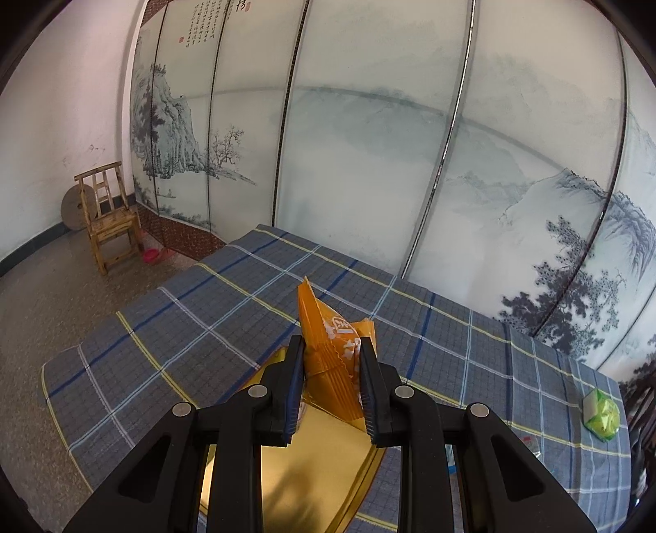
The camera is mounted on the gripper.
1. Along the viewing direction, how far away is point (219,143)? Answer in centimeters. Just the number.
91.5
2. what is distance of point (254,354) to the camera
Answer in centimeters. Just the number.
35.7
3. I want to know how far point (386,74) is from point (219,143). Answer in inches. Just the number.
29.9
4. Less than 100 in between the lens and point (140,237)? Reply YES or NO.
YES.
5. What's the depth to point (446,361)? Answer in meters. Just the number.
0.404
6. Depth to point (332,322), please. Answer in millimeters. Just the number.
116
